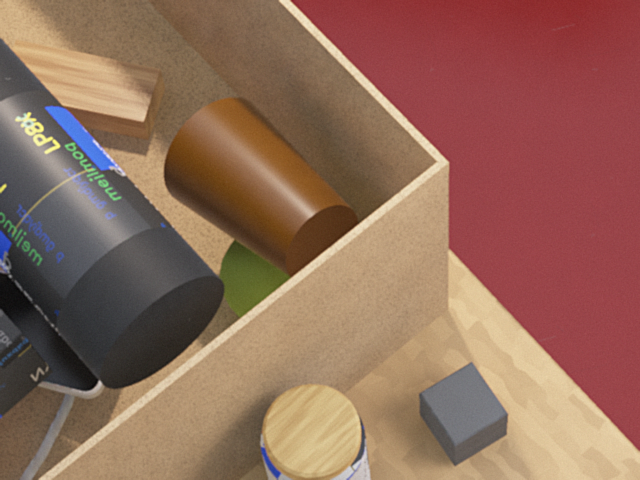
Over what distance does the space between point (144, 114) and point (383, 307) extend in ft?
0.780

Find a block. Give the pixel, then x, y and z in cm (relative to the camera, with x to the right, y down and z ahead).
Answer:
(98, 88), at (-14.9, -10.2, 146.1)

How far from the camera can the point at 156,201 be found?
1.455m

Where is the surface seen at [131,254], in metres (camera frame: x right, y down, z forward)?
(-0.103, 0.008, 1.183)

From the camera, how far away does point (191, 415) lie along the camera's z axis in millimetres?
1229

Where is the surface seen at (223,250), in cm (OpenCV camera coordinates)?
(-6.4, 0.7, 143.8)

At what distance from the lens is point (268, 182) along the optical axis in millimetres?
1306

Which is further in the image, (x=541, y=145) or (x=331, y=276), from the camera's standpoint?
(x=541, y=145)

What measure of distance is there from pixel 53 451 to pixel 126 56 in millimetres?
288

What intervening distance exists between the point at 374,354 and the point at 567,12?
1046mm

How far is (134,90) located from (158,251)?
0.293 m

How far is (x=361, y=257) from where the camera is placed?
123.1cm

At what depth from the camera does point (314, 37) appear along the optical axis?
4.112ft

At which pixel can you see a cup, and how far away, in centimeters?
[255,185], 130.9 centimeters

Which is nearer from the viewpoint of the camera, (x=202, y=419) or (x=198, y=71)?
(x=202, y=419)

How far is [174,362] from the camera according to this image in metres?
1.408

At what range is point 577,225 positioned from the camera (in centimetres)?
224.5

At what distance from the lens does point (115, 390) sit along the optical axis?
1402 mm

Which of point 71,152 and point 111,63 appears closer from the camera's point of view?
point 71,152
